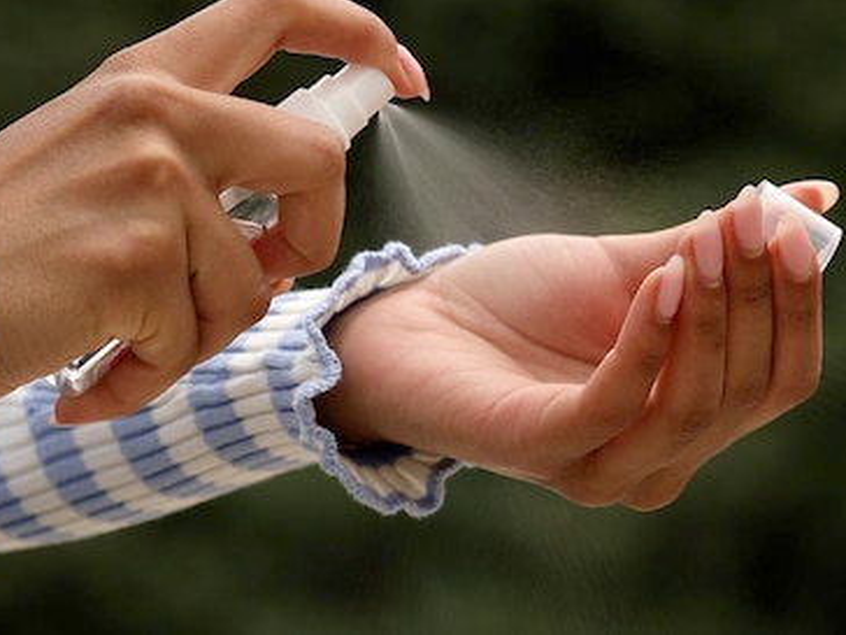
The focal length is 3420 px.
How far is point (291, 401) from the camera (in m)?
1.233
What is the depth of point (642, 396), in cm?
106.7
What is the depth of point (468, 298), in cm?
120.2
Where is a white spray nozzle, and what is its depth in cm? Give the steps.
Location: (342, 98)
Edge pixels: (277, 105), (391, 89)
Span in the image = √((391 − 277)² + (105 − 89)²) = 115 px
True span ≈ 3.6 cm
Depth = focal length × true span / span in the image = 3420 × 3.6 / 115 = 107.1 cm
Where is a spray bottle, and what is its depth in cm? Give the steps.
Location: (252, 208)
Edge pixels: (66, 394), (375, 68)
Span in the image = √((375 − 66)² + (394 − 68)²) = 449 px
True span ≈ 14.1 cm
Depth = focal length × true span / span in the image = 3420 × 14.1 / 449 = 107.4 cm
